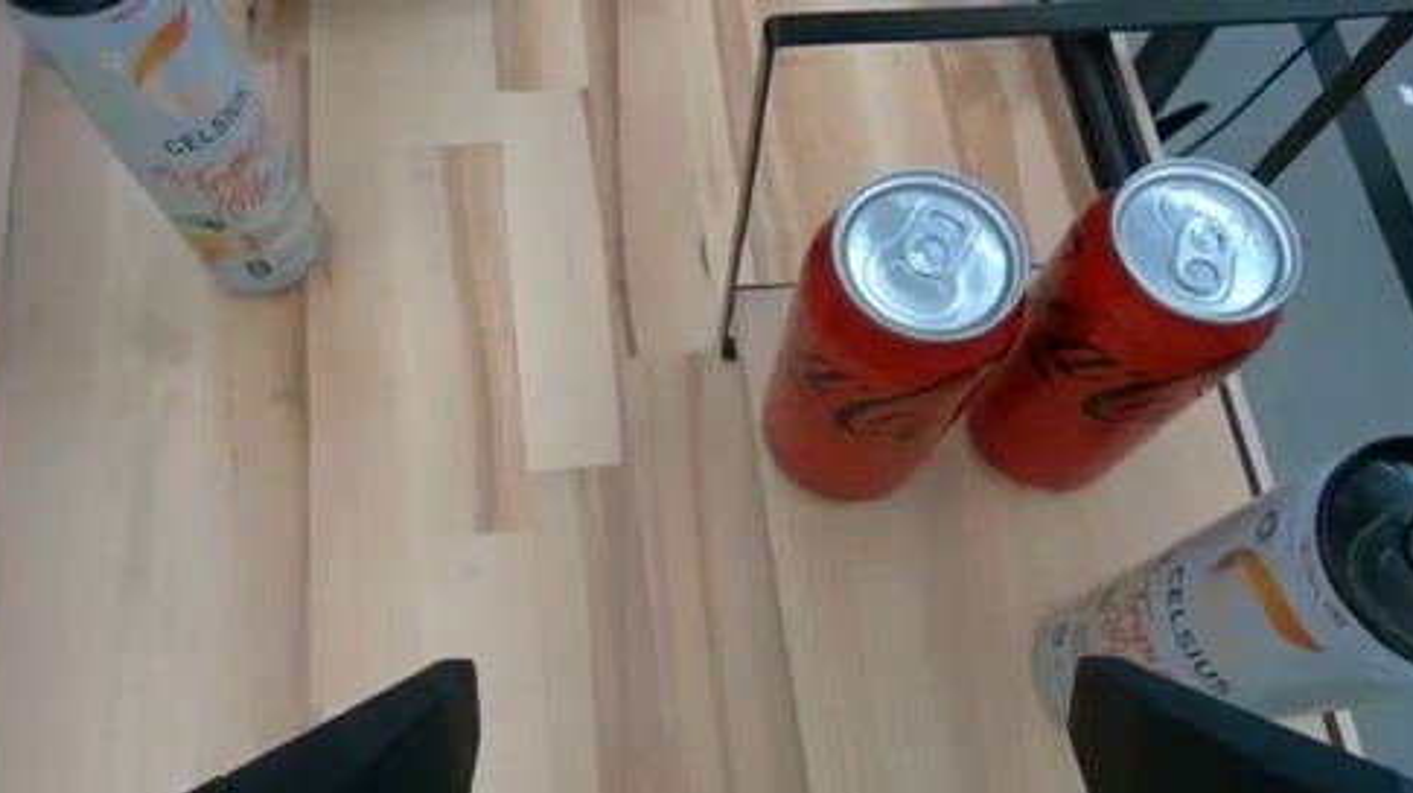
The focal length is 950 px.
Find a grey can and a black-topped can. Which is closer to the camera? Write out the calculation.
Grey can: at (144, 56), depth ≈ 30.3 cm
Black-topped can: at (1367, 587), depth ≈ 20.2 cm
Depths: 20.2 < 30.3
Closer: black-topped can
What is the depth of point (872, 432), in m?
0.298
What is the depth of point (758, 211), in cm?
45.8
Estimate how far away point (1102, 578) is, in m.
0.361
